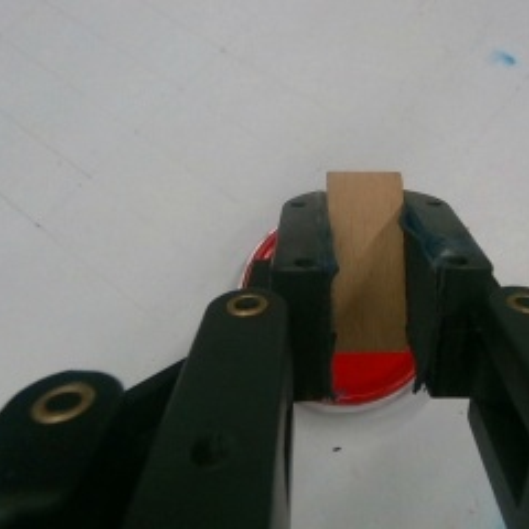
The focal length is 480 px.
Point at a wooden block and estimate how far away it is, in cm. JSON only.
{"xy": [364, 192], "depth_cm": 9.7}
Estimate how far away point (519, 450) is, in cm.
7.1
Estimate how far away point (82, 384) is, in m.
0.063
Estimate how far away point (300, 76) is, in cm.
22.9
